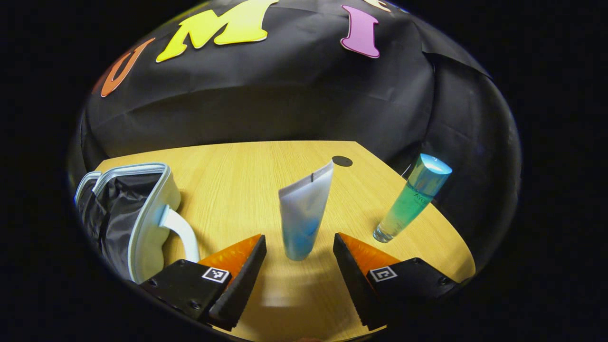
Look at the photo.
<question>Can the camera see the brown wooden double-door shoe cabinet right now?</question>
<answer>No.</answer>
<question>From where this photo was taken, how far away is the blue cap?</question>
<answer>I'd estimate 10.2 centimeters.</answer>
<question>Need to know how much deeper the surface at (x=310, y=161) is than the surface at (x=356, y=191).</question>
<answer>The gap is 7.9 centimeters.</answer>
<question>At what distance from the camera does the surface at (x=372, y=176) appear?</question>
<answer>About 33.4 centimeters from the camera.</answer>
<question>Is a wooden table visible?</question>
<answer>Yes.</answer>
